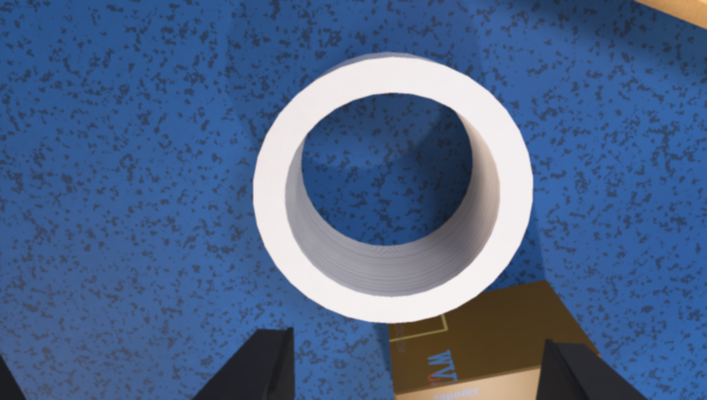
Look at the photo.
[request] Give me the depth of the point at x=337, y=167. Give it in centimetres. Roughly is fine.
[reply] 22 cm.
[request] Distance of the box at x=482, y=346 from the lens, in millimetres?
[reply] 202 mm.
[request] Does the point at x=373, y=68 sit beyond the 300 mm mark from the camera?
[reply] No.
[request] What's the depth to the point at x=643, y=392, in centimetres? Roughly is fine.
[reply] 26 cm.
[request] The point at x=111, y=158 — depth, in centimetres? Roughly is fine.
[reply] 22 cm.
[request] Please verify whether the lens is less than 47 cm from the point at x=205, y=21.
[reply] Yes.
